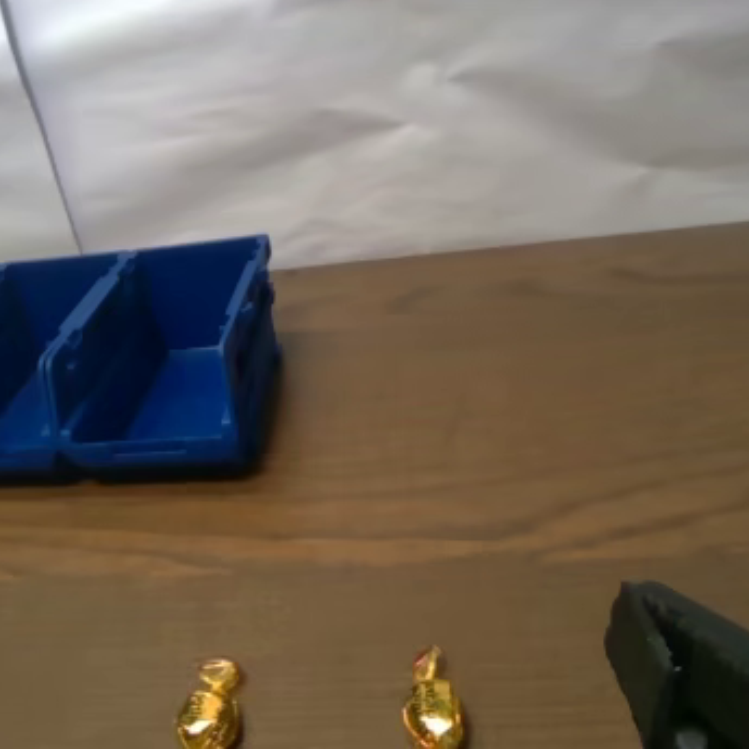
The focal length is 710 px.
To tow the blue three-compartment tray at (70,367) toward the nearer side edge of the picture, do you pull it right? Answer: no
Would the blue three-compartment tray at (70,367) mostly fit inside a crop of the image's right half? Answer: no
